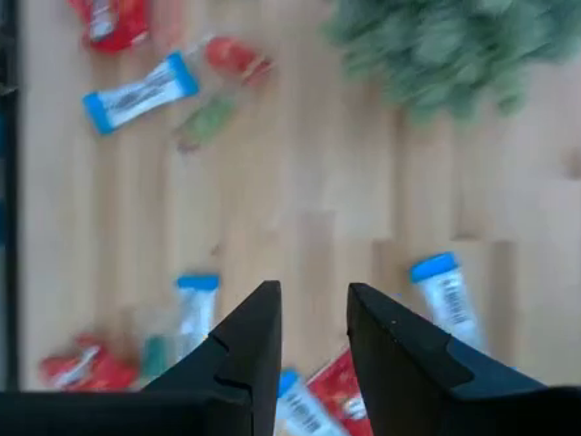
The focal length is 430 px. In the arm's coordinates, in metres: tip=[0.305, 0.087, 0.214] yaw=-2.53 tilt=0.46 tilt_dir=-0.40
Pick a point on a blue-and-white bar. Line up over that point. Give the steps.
Blue-and-white bar: pixel (452, 295)
Going straight down, the gripper lands at: (372, 266)
Gap right in the image ≈ 0.055 m
Gap up in the image ≈ -0.019 m
Image right, in the arm's axes = (cos(yaw), sin(yaw)) = (cos(-2.53), sin(-2.53)) = (-0.819, -0.574)
Image up, in the arm's axes = (-sin(yaw), cos(yaw)) = (0.574, -0.819)
Move = gap right × image right + gap up × image up = 0.055 × (-0.819, -0.574) + (-0.019) × (0.574, -0.819) = (-0.056, -0.016) m
New position = tip + move = (0.305, 0.087) + (-0.056, -0.016) = (0.249, 0.071) m
Length of the move = √((-0.056)² + (-0.016)²) = 0.058 m
Already lined up (within 0.02 m)? 0.058 ≥ 0.02, so no
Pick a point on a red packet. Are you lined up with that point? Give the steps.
Red packet: pixel (340, 392)
Going straight down, the gripper lands at: (372, 266)
Gap right in the image ≈ -0.024 m
Gap up in the image ≈ -0.095 m
Image right, in the arm's axes = (cos(yaw), sin(yaw)) = (cos(-2.53), sin(-2.53)) = (-0.819, -0.574)
Image up, in the arm's axes = (-sin(yaw), cos(yaw)) = (0.574, -0.819)
Move = gap right × image right + gap up × image up = -0.024 × (-0.819, -0.574) + (-0.095) × (0.574, -0.819) = (-0.035, 0.092) m
New position = tip + move = (0.305, 0.087) + (-0.035, 0.092) = (0.270, 0.179) m
Length of the move = √((-0.035)² + 0.092²) = 0.098 m
Lined up (within 0.02 m)? 0.098 ≥ 0.02, so no
